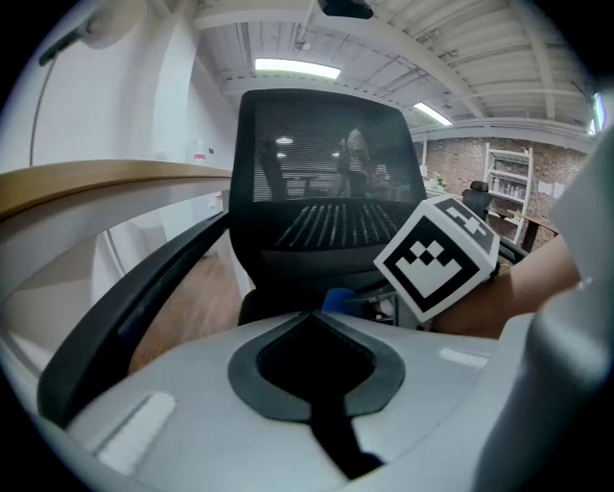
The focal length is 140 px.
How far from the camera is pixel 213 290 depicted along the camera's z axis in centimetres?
92.7

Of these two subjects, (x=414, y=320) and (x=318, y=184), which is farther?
(x=318, y=184)

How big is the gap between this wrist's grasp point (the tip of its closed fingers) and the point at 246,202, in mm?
231

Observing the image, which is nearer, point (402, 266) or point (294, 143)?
point (402, 266)

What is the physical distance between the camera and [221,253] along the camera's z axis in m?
1.43

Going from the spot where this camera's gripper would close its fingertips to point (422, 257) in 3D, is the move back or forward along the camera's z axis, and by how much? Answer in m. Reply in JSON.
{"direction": "back", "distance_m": 0.026}

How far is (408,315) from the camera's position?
97 mm

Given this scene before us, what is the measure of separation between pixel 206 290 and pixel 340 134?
3.946 feet

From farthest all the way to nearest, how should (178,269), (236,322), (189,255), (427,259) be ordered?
(236,322)
(189,255)
(178,269)
(427,259)

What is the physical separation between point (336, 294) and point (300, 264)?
13.0 cm

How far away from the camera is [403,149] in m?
0.32

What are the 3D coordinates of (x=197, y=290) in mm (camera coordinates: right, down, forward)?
(-825, 369, 904)

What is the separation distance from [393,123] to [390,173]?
182 millimetres

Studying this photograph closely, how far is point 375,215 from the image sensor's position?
33.3cm

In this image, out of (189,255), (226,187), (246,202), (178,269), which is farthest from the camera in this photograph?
(226,187)

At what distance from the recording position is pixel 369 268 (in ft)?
1.37

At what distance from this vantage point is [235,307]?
0.81 m

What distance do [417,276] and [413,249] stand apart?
20 mm

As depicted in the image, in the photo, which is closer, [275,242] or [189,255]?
[189,255]

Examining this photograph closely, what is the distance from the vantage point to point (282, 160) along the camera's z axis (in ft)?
0.92

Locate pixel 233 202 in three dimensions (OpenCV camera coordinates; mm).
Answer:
(-138, -74, 250)

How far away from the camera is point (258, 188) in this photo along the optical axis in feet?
0.88

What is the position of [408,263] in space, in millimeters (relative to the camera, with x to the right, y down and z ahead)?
(75, 16, 94)

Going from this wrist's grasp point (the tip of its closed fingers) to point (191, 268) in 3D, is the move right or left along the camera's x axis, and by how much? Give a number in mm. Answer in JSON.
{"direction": "left", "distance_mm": 139}

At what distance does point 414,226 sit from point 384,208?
0.28 meters

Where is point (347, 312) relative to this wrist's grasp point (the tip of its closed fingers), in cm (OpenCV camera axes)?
(5.4, 5.5, 9.3)

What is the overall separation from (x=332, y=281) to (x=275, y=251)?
0.19 m
